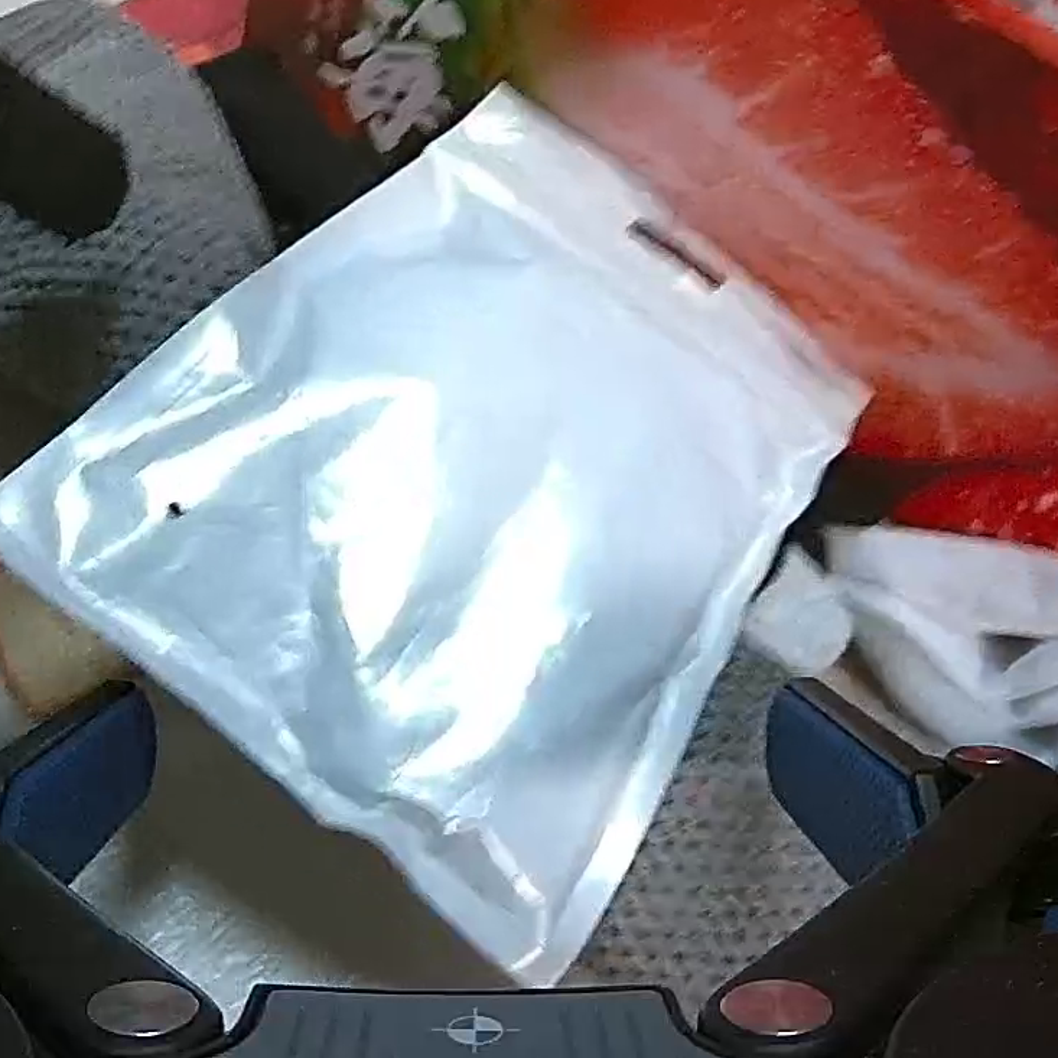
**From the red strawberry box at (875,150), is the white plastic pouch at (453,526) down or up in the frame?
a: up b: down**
b

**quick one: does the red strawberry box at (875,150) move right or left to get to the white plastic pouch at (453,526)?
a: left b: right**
a

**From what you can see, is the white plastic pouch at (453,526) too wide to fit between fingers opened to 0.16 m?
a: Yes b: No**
b

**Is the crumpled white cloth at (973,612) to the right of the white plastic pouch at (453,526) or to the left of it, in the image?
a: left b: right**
b

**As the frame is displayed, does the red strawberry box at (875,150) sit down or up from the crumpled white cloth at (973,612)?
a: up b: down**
a

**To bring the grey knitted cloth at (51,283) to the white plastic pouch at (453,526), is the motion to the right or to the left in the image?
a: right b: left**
a

